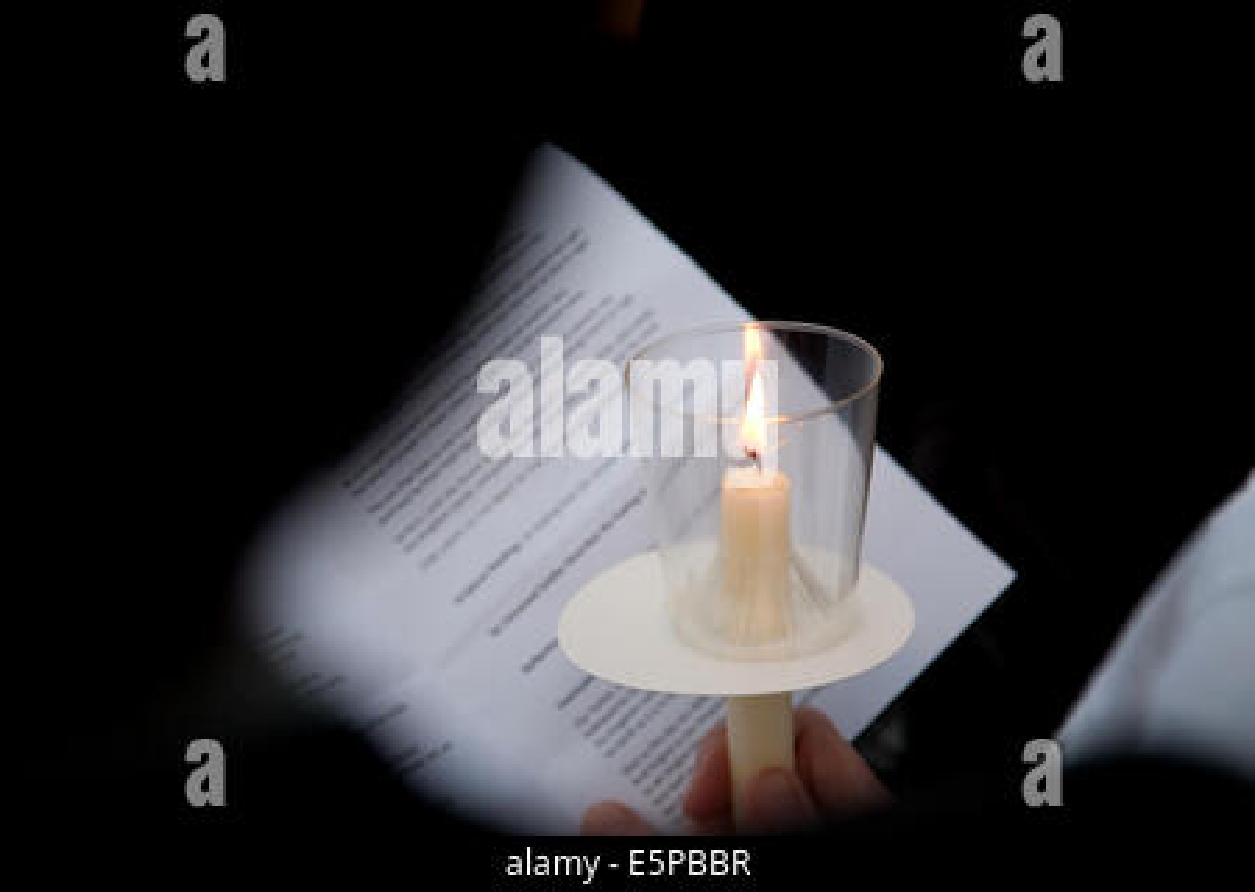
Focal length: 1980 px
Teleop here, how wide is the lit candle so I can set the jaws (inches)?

Around 0.7 in across.

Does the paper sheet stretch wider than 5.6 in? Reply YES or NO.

YES

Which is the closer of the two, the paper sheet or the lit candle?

The nearer one is the lit candle.

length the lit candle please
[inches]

About 5.6 in.

